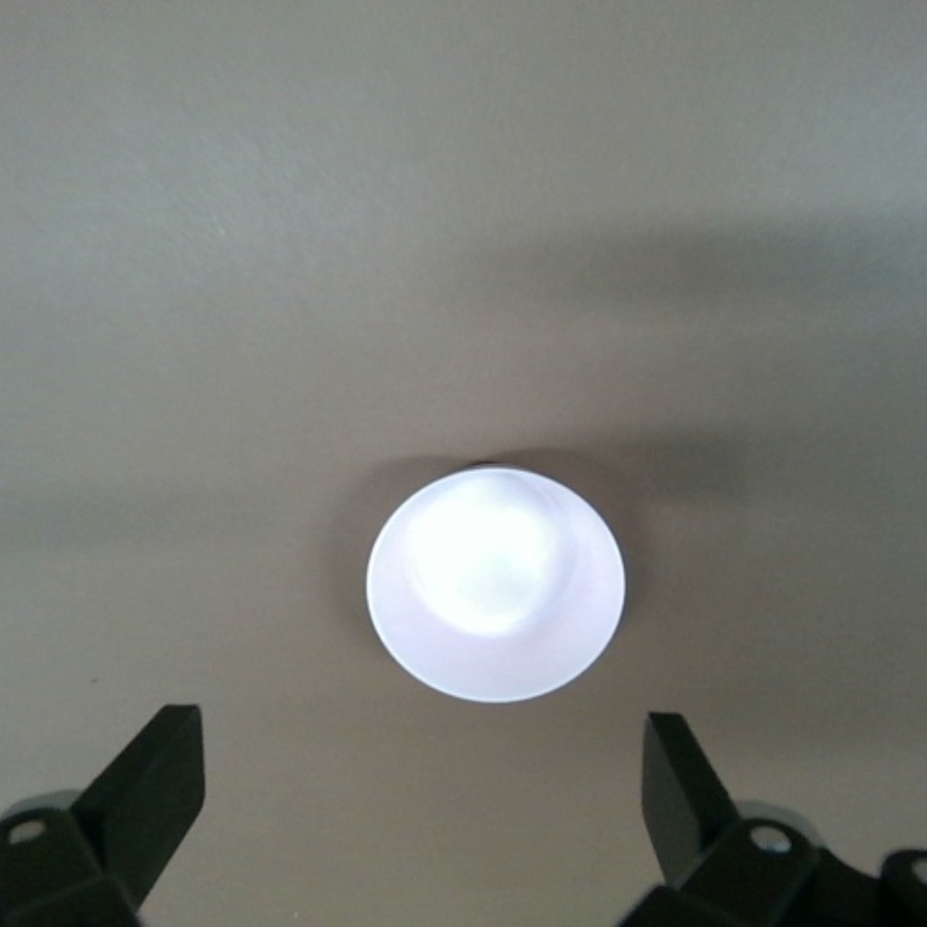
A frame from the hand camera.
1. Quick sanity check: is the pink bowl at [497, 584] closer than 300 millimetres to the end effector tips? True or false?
true
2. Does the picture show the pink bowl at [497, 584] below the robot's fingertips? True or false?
false
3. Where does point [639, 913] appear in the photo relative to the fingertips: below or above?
below
